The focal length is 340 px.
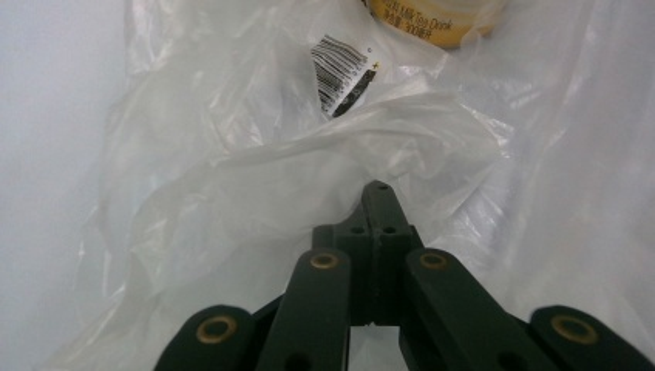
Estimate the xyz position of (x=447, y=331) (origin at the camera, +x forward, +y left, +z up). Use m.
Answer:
(0.053, -0.019, -0.023)

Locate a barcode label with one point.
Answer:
(345,73)

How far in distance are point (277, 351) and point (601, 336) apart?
0.173ft

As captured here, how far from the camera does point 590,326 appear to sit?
5.6cm

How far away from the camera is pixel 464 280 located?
6.5cm

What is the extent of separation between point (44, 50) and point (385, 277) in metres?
0.15

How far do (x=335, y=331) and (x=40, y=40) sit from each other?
0.16 meters

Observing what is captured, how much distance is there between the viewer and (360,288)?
0.08 metres

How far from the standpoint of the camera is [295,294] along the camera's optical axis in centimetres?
6.2

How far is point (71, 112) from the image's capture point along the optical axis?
0.422 ft

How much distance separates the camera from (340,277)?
66 mm

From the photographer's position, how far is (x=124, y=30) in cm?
13.1

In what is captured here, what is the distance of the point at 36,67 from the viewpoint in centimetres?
12.9

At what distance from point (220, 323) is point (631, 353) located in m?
0.07

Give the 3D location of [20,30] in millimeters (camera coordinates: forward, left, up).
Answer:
(133, 122, 62)
